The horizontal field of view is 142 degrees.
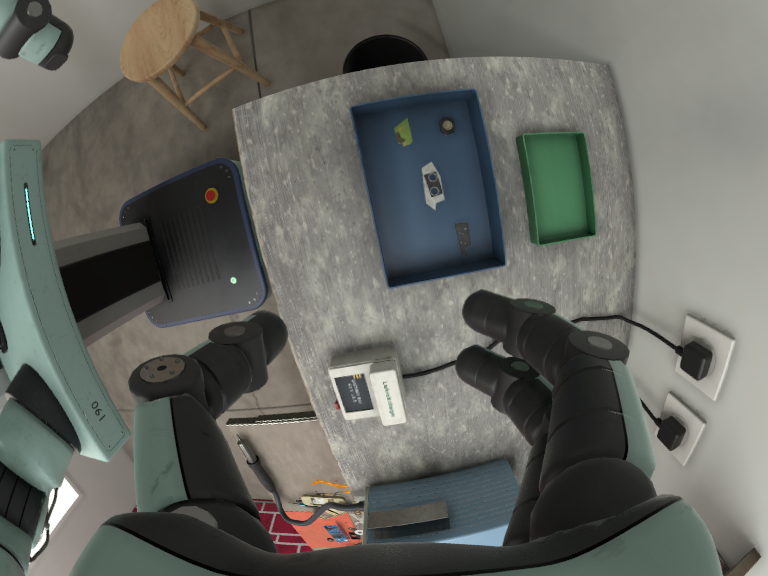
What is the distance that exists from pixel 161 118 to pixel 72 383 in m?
1.20

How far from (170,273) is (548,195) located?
1.07 m

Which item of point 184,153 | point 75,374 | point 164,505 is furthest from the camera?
point 184,153

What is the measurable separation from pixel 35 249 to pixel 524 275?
674 millimetres

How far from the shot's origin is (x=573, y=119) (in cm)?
29.7

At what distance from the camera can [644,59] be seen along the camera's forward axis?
0.20 meters

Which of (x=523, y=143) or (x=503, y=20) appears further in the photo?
(x=503, y=20)

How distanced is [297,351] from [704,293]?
1.697 ft

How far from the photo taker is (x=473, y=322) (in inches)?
5.48

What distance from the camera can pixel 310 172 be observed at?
0.32 metres

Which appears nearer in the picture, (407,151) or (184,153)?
(407,151)

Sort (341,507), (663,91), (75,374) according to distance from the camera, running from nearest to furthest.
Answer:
(663,91)
(75,374)
(341,507)

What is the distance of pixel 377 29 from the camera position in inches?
34.30

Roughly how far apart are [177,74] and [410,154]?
1247mm

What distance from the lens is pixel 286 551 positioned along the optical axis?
3.857ft

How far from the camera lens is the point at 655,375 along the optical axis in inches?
12.69

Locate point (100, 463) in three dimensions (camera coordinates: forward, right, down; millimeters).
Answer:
(1239, -1958, 1212)

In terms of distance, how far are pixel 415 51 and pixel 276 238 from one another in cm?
74.8

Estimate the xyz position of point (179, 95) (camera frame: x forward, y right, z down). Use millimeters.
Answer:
(779, -726, -683)

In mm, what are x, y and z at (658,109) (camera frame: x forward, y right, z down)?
(223, 331, -215)

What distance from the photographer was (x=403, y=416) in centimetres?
34.6

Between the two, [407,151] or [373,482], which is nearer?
[407,151]

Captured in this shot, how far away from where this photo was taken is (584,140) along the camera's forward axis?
28.8 cm
